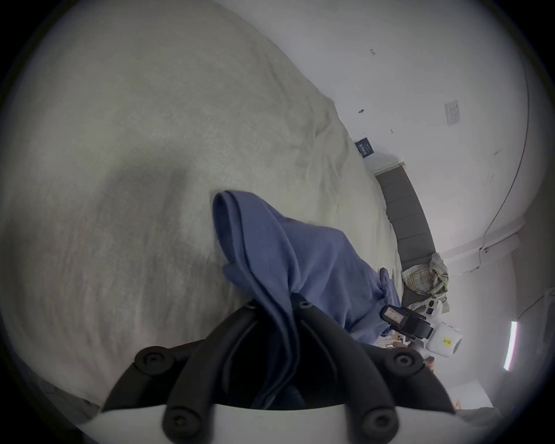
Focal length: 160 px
[request] Estimate depth: the surface at (226,344). (Unit: cm) Digits only.
[reply] 5.4
[request] From the surface at (405,184), how far is the surface at (290,97)? (Unit: cm) Digits only.
[reply] 123.2
[request] Give the depth of the surface at (416,234) relative to the camera. (Unit: cm) Digits only.
[reply] 82.2
[request] I'm wondering how far the surface at (147,214) is from the surface at (416,234). (Unit: cm) Digits only.
[reply] 123.6
[request] How far off is the surface at (405,184) from whoever took this picture? (Unit: cm) Digits only.
[reply] 101.0
